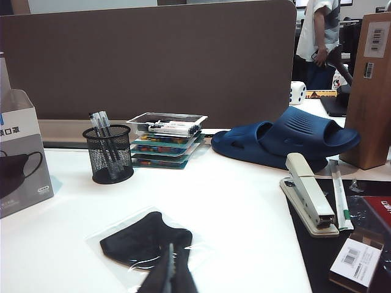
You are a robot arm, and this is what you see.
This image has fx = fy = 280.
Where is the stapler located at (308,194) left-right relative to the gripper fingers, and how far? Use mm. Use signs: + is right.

162

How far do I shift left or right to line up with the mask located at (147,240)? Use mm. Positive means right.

-67

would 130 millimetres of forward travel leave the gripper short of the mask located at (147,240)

yes

